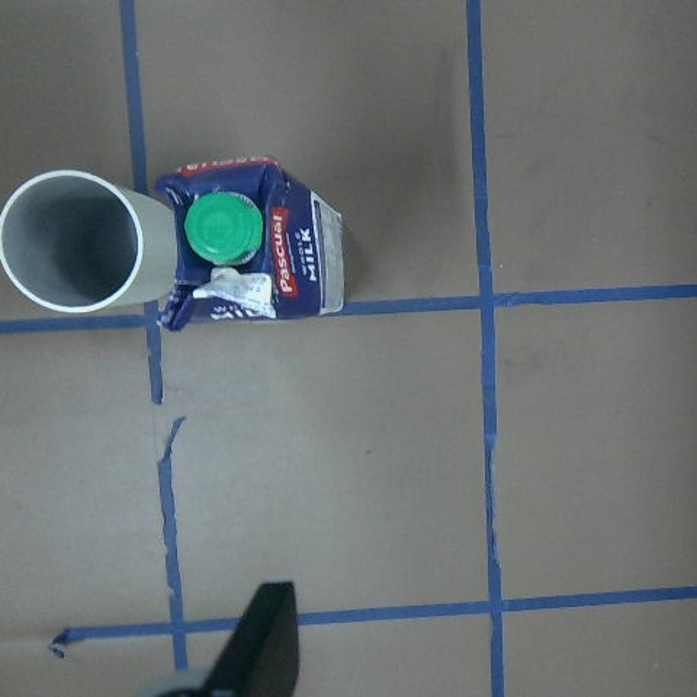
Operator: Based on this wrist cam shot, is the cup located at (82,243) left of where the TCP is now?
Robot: yes
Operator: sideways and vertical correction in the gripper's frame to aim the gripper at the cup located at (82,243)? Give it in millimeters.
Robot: left 272, up 97
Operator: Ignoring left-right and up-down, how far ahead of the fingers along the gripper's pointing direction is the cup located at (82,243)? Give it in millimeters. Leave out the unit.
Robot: 329
